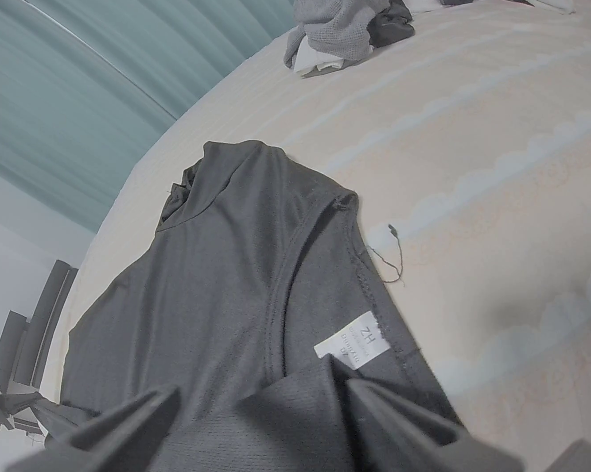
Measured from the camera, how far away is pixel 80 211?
175.3 cm

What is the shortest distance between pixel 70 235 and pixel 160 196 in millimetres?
2380

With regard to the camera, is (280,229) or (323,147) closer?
(280,229)

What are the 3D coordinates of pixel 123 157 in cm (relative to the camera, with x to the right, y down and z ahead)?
(-131.3, -67.3, 147.5)

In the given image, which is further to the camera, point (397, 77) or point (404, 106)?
point (397, 77)

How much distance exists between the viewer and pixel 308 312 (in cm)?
11.7

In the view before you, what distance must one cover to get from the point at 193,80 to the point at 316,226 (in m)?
1.56

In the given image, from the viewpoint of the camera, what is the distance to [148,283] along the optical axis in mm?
219

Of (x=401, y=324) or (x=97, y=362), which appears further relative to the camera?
(x=97, y=362)

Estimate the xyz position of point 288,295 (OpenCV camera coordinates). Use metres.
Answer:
(-0.003, 0.034, 0.127)

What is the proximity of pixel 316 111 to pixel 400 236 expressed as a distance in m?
0.18

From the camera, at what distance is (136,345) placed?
0.17 meters

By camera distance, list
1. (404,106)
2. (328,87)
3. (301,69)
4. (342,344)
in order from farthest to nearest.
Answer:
1. (301,69)
2. (328,87)
3. (404,106)
4. (342,344)

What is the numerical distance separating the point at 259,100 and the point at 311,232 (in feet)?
1.13

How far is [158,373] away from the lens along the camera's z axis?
14.2cm

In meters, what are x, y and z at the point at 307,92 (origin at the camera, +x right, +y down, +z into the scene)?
(0.021, -0.187, 0.281)

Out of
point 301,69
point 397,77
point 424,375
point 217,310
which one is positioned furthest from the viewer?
point 301,69

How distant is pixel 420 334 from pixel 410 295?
1.8cm

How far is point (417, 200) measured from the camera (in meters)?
0.12

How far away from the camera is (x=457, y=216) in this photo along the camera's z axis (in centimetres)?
10.8

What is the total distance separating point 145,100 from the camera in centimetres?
121.6

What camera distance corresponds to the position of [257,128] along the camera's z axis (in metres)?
0.30
